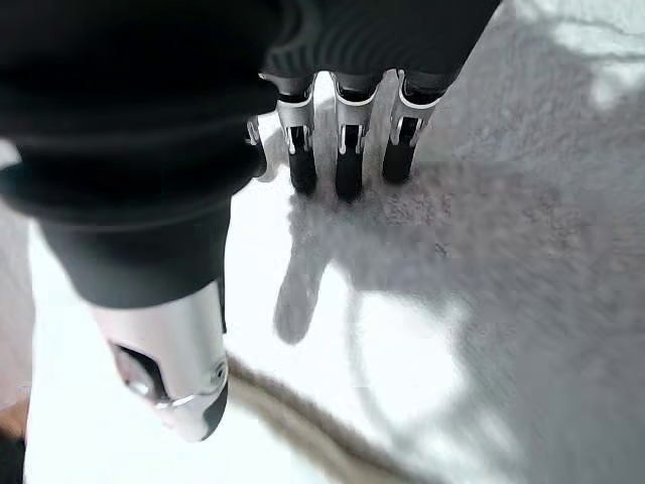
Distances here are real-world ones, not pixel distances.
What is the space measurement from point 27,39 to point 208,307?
66 millimetres

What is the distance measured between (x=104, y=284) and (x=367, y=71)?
0.300 feet

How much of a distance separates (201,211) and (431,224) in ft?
0.428

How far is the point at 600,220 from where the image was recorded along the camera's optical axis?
0.166m

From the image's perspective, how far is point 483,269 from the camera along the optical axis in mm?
159

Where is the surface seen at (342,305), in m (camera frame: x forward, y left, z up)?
(0.170, -0.019, -0.026)

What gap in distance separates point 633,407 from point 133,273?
0.756 feet

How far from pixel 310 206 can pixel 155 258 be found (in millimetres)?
129

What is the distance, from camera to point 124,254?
7.0 cm

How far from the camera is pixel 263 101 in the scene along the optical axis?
6.8cm

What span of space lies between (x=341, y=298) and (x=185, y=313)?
0.097 metres

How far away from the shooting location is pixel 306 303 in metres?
0.186

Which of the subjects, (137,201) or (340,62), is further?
(340,62)

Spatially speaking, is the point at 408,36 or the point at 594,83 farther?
the point at 594,83

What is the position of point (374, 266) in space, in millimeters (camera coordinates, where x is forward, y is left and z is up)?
(160, -34, -5)

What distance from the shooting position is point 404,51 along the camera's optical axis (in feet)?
0.303

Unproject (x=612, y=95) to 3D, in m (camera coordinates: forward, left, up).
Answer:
(0.172, -0.168, 0.089)

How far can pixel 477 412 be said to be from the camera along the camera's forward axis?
0.167 metres

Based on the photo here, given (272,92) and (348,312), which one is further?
(348,312)

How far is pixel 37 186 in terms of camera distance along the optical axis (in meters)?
0.058

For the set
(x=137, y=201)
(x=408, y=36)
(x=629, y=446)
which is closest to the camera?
(x=137, y=201)

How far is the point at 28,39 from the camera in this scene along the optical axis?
53 mm

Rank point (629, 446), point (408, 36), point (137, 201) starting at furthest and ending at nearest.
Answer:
point (629, 446) > point (408, 36) > point (137, 201)
